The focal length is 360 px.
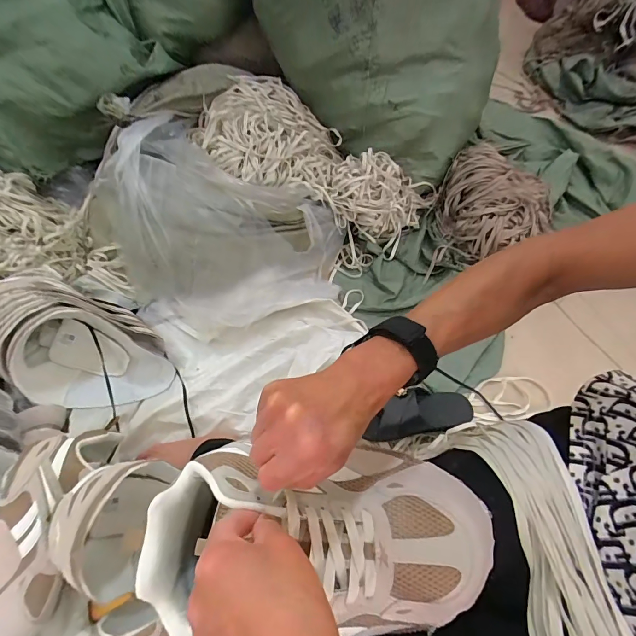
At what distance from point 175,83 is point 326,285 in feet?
2.03

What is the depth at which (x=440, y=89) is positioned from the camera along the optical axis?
2.684 feet

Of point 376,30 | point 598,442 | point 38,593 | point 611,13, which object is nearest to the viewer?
point 598,442

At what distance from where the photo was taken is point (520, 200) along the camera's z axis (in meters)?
0.82

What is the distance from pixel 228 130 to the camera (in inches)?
31.59

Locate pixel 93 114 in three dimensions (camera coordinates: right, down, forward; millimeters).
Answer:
(-520, -472, 850)

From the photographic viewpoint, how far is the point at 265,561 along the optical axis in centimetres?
18.8

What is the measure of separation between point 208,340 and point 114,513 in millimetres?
345

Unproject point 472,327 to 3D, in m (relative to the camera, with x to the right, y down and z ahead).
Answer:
(0.128, 0.008, 0.292)

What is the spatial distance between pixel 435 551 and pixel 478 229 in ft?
2.29

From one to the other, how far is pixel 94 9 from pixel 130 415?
90.1 cm

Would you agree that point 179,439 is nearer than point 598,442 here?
No

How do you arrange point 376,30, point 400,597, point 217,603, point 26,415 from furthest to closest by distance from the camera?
point 376,30 > point 26,415 > point 400,597 > point 217,603

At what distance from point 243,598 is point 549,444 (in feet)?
0.94

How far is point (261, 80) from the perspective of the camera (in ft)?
3.02

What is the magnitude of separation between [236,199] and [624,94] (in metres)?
1.28

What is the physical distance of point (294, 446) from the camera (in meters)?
0.22

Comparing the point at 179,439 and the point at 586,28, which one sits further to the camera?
the point at 586,28

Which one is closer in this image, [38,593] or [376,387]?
[376,387]

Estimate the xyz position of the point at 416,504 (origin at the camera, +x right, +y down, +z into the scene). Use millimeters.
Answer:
(79, 149, 281)

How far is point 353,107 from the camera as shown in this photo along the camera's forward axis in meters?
0.83

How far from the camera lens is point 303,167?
82.5cm

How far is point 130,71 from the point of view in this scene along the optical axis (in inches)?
33.08
